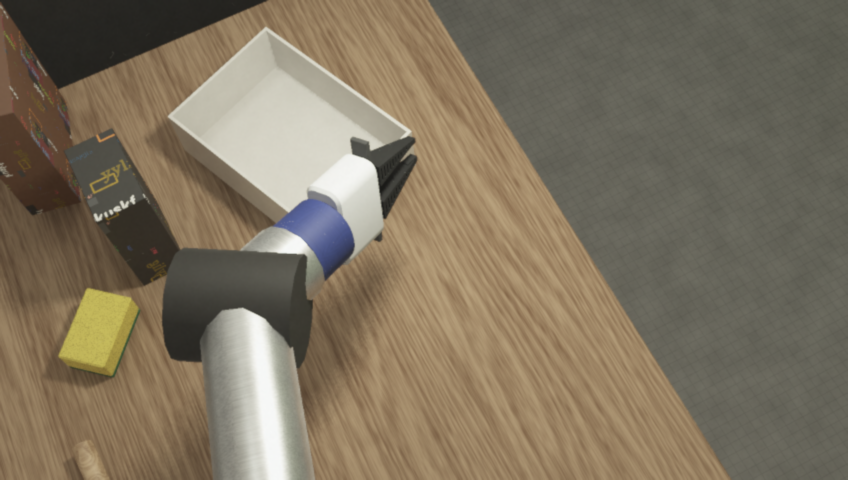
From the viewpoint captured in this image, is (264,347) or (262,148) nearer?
(264,347)

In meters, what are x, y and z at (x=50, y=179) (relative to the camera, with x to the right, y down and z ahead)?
(-0.456, -0.074, 1.276)

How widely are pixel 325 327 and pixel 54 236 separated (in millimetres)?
373

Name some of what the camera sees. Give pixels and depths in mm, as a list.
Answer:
- sponge (99, 333): 1216 mm
- box (123, 205): 1130 mm

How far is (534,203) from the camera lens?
130.0 centimetres

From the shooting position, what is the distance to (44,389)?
1231 millimetres

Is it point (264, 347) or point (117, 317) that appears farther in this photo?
point (117, 317)

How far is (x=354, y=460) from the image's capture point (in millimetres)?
1173

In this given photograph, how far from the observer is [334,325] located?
4.085 feet

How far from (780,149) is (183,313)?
167.1 centimetres

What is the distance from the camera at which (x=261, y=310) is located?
0.862m

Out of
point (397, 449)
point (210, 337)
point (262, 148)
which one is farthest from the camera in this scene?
point (262, 148)

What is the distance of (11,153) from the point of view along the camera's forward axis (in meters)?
1.210

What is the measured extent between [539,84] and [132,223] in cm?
133.8

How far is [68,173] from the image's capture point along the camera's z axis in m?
1.314

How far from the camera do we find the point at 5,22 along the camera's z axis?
1216 millimetres

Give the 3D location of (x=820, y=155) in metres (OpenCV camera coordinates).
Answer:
(0.835, -0.178, 2.203)

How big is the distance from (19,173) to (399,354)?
1.648 feet
